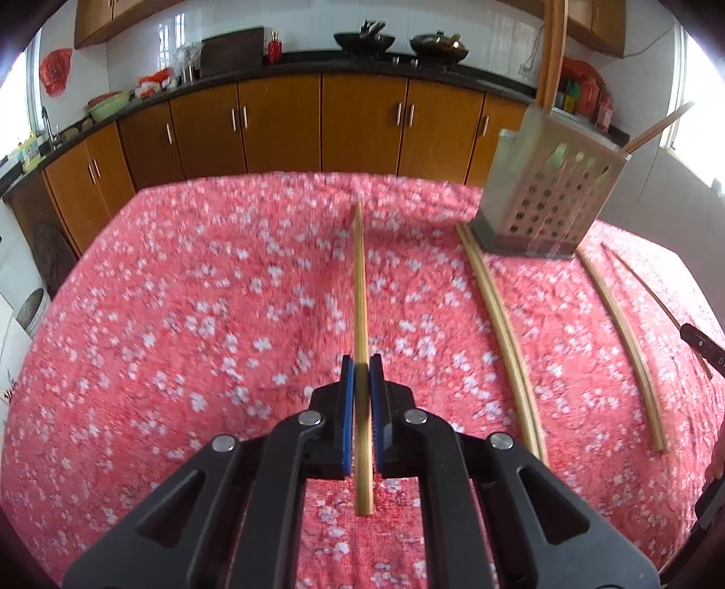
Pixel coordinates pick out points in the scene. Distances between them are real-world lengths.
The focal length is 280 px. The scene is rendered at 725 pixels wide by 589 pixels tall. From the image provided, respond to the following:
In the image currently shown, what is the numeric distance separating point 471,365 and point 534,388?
1.92 inches

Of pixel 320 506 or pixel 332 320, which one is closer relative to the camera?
pixel 320 506

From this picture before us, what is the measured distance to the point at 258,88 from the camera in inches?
35.24

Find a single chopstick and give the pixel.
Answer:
(628, 342)

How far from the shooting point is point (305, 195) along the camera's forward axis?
284mm

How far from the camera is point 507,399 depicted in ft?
0.474

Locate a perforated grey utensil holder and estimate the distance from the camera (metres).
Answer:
[548, 199], 0.191 metres

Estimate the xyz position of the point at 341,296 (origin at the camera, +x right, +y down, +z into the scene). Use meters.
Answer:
(-0.014, 0.001, 0.191)

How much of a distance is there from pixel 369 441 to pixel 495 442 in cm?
5.5

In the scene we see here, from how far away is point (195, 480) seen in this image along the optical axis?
45mm

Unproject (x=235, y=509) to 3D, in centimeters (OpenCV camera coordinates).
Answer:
(-2.9, 5.0, 4.6)

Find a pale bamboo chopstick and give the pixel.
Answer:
(360, 281)

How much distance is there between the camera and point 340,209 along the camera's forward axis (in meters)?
0.267

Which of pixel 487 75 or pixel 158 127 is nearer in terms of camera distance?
pixel 158 127

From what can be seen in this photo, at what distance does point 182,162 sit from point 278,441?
5.089ft

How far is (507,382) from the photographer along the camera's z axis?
15.2cm

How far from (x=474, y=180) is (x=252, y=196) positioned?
4.473 feet

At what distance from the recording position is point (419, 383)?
15.2 centimetres

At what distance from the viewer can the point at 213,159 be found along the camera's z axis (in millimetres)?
1121
